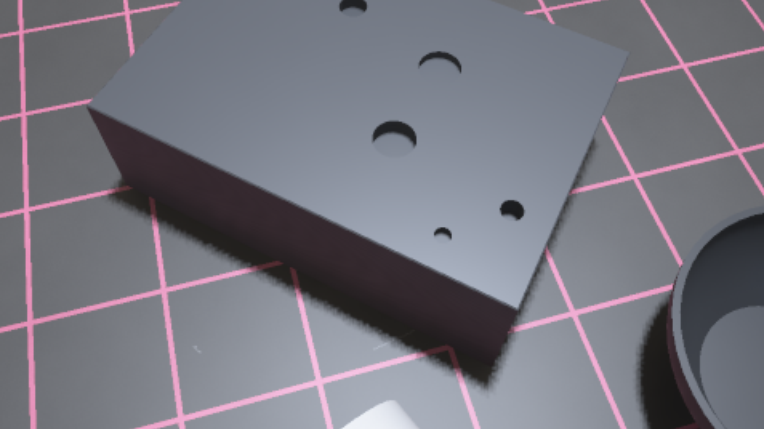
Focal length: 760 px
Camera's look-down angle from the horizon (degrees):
62
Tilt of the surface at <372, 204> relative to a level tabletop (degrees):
0
